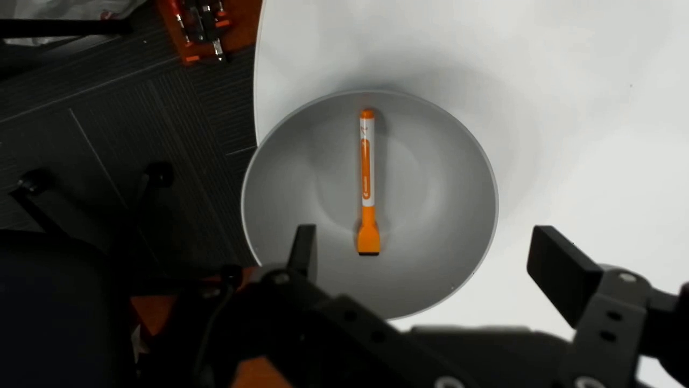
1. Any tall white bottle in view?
No.
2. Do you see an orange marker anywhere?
Yes.
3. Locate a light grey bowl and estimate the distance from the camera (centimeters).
(447, 205), 31.4cm
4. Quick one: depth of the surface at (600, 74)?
About 28.3cm.
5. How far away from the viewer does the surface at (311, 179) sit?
About 31.9cm.
